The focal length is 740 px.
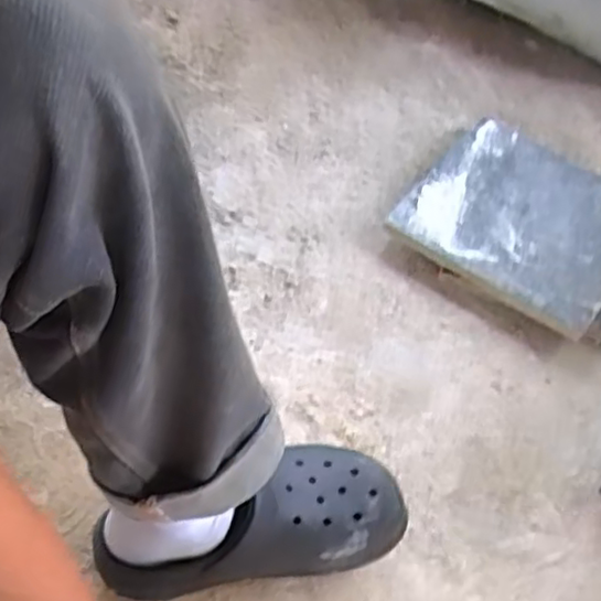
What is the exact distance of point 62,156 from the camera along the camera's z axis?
10.72 inches

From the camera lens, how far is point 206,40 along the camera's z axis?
3.611 feet

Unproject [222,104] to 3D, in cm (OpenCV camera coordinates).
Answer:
(-11.1, -27.4, 103.7)

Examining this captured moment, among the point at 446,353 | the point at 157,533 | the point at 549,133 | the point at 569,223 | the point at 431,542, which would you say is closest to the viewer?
the point at 157,533

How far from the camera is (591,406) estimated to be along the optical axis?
2.710ft

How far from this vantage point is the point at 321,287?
868mm

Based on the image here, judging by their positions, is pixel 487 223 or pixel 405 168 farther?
pixel 405 168

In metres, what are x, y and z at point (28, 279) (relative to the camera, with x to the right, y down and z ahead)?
(-0.118, -0.009, 0.311)

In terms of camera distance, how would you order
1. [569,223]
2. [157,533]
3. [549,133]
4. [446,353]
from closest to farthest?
[157,533] → [446,353] → [569,223] → [549,133]

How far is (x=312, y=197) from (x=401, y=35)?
0.357 meters

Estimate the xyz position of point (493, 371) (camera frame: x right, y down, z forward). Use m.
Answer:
(0.205, 0.077, 0.827)

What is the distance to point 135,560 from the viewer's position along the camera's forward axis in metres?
0.599

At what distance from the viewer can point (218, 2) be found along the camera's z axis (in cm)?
113.6

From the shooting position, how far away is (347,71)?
3.598 feet

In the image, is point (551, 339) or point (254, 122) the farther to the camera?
point (254, 122)

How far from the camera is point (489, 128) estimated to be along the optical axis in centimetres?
103.3

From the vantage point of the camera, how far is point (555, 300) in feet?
2.825

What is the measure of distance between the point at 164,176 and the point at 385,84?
2.656 ft

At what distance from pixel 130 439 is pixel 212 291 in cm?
11.7

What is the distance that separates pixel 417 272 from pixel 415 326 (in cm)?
7.7

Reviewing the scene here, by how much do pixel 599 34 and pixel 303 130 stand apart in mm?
446

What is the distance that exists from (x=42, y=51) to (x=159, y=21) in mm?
921

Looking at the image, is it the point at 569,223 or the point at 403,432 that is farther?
the point at 569,223
